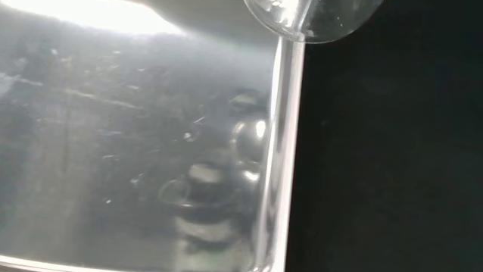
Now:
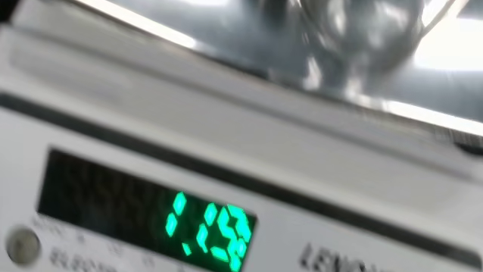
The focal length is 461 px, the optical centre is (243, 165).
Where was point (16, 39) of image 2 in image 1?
out of view
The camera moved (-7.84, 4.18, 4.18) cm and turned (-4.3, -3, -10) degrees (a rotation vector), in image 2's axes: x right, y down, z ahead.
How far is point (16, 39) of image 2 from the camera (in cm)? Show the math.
In image 1: out of view, so can't triangulate
Depth: about 16.4 cm
